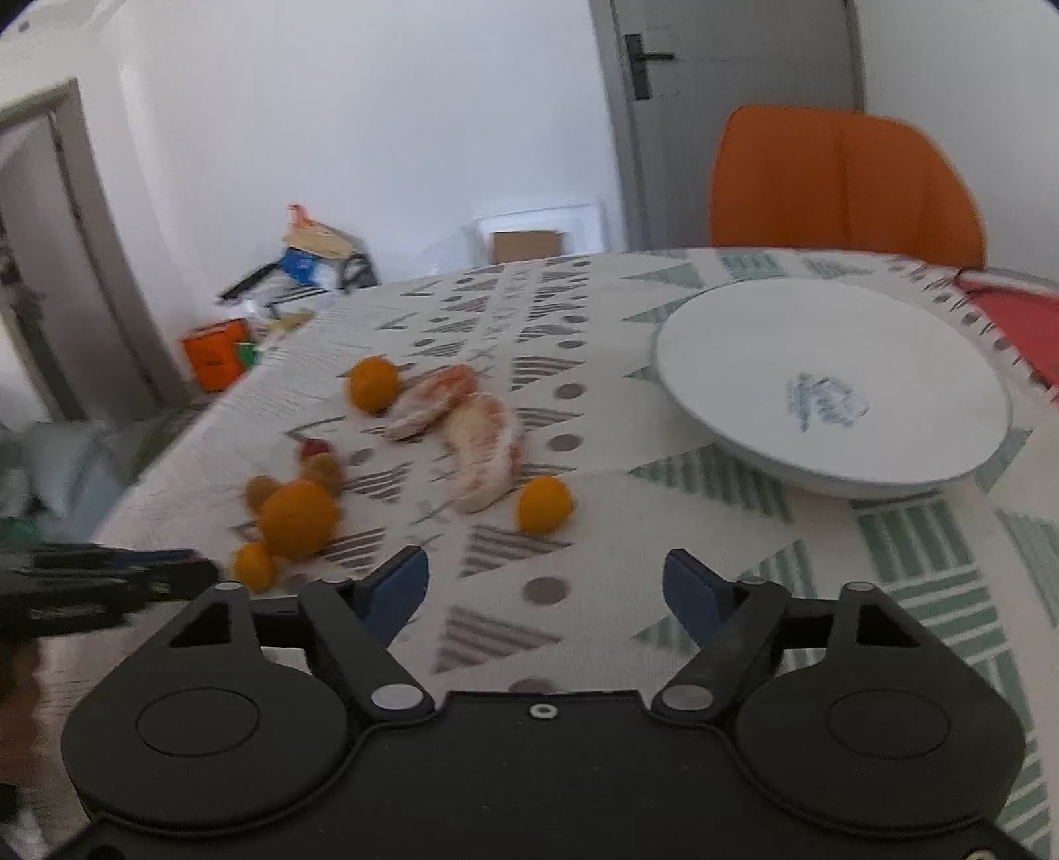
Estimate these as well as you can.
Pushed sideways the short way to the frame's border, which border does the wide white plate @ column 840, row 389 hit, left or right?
Right.
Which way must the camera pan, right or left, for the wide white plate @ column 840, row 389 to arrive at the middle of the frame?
Right.
